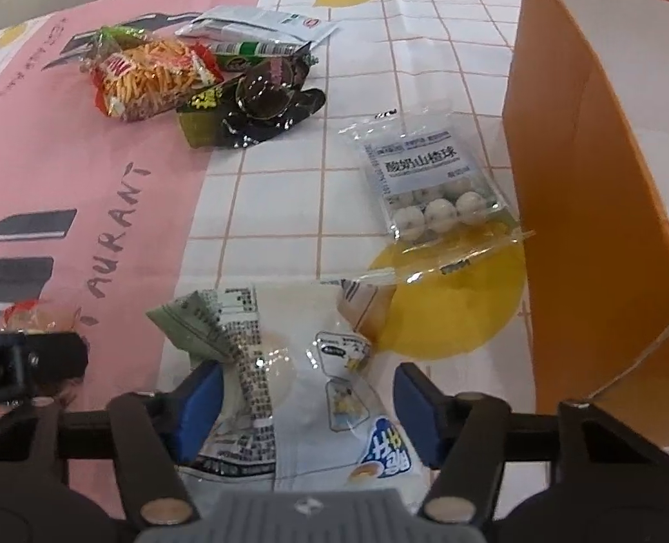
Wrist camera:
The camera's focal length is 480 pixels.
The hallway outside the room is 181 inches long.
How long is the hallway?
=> The hallway is 181 inches long.
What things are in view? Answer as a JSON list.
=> ["robot gripper", "white snack packet", "clear bag of white balls", "pile of snack packets", "orange box", "patterned tablecloth"]
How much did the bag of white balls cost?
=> Can't tell from the photo.
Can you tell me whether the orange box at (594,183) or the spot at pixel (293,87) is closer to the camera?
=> orange box at (594,183)
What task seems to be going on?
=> A gripper seems to be picking up snack packets, perhaps to put them in a box.
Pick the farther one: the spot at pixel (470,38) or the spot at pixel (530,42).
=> spot at pixel (470,38)
